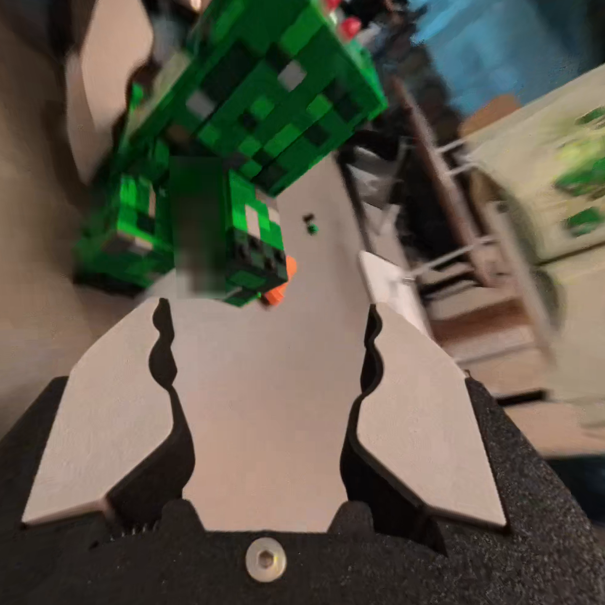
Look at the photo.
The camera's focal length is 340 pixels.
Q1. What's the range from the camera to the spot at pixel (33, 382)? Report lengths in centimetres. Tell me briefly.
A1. Around 12.6 cm.

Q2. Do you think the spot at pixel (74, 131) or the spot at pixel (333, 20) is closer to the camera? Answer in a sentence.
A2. The spot at pixel (333, 20) is nearer.

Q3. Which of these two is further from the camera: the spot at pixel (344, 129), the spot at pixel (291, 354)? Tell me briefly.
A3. Probably the spot at pixel (291, 354).

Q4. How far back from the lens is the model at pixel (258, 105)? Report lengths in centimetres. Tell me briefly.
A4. Looks like 13.8 cm.

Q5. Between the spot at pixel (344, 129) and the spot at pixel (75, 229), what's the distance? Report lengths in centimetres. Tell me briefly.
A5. Roughly 14.1 cm.

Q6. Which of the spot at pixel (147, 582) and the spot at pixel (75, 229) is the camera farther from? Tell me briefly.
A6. The spot at pixel (75, 229), by depth.

